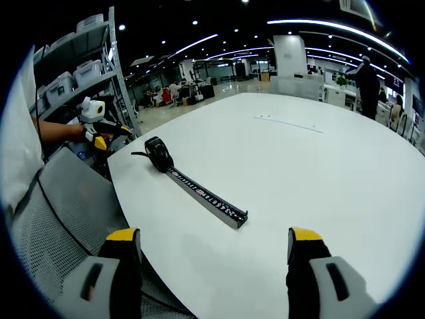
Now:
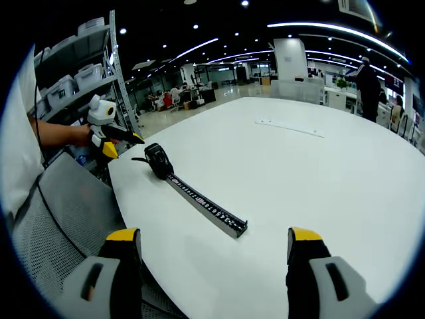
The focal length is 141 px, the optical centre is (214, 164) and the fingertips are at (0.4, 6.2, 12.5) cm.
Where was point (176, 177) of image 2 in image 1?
[176, 170]
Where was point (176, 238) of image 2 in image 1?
[175, 230]
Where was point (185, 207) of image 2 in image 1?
[185, 198]
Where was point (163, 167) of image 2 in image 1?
[163, 160]
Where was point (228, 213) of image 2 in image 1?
[229, 204]
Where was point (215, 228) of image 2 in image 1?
[215, 219]
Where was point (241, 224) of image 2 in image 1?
[242, 215]
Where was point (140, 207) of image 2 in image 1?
[140, 200]
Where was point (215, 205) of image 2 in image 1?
[215, 197]
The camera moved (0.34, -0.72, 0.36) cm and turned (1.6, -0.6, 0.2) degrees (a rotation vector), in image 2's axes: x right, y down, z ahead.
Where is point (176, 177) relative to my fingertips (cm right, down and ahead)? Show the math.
Match in image 1: (176, 170)
Lens distortion: small
Without the rotation = (176, 170) rotated by (-1.6, 0.6, -0.2) degrees = (178, 174)
Disparity in y = 174 - 177 = -3 px, too small to triangulate
Depth by eye: about 33.5 cm
Right of the camera: about -9.4 cm
Down from the camera: about 3.3 cm
From the fingertips = (right, down, depth) - fingertips = (-9.4, 3.3, 33.5) - (0.4, 6.2, 12.5) = (-9.8, -2.9, 21.0) cm
If I closed now, would that point be between the fingertips? no
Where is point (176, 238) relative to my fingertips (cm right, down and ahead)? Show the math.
Match in image 1: (175, 230)
Lens distortion: too large to triangulate
Depth by eye: about 20.8 cm
Right of the camera: about -6.5 cm
Down from the camera: about 12.5 cm
From the fingertips = (right, down, depth) - fingertips = (-6.5, 12.5, 20.8) - (0.4, 6.2, 12.5) = (-6.9, 6.3, 8.3) cm
If I closed now, would that point be between the fingertips? no
